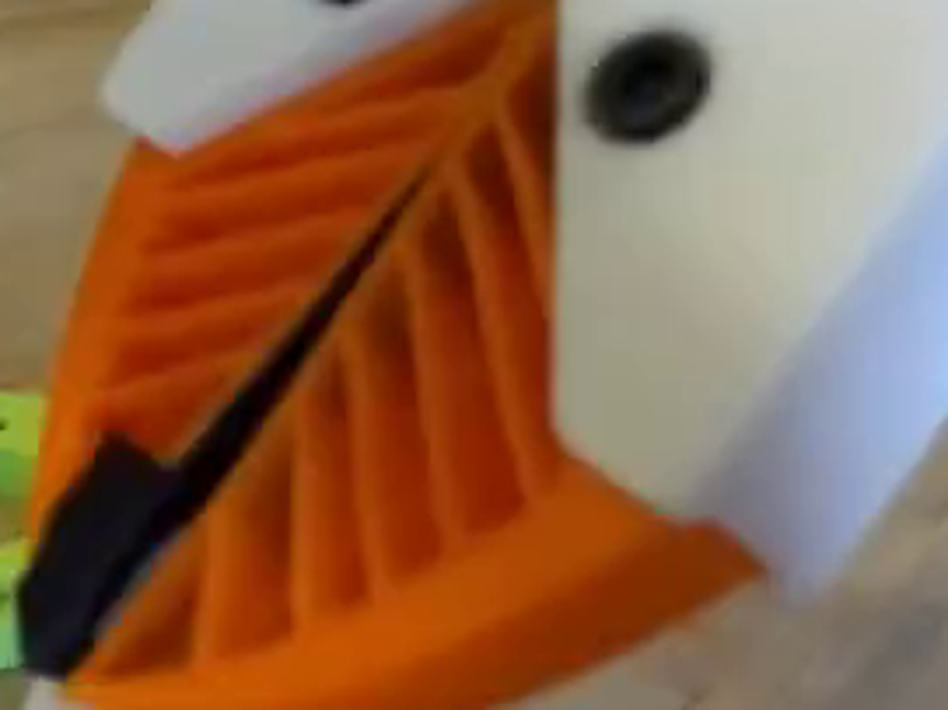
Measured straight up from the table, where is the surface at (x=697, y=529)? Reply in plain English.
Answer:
Its height is 22.7 cm.
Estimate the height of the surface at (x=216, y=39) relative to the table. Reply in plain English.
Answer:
Its height is 23.0 cm.
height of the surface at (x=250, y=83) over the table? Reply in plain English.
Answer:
It's 23.0 cm up.
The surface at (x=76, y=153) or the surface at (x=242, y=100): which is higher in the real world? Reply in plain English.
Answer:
The surface at (x=242, y=100) is higher.
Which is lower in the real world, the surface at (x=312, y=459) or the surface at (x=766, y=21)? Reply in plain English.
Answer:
It's the surface at (x=312, y=459).
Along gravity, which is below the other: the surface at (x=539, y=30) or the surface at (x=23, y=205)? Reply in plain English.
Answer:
The surface at (x=23, y=205) is lower.
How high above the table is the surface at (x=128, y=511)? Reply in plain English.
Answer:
Its height is 20.5 cm.
